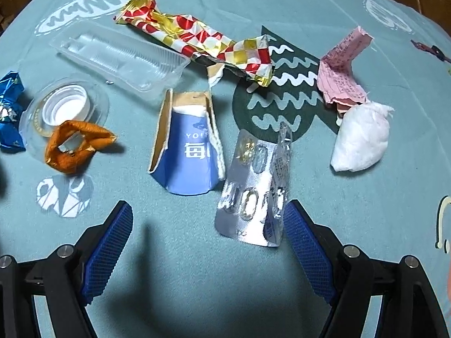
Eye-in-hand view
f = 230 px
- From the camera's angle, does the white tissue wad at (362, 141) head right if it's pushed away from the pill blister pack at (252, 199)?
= yes
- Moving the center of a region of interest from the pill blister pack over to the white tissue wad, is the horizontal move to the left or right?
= right
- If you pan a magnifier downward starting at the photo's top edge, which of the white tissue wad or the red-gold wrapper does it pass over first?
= the red-gold wrapper
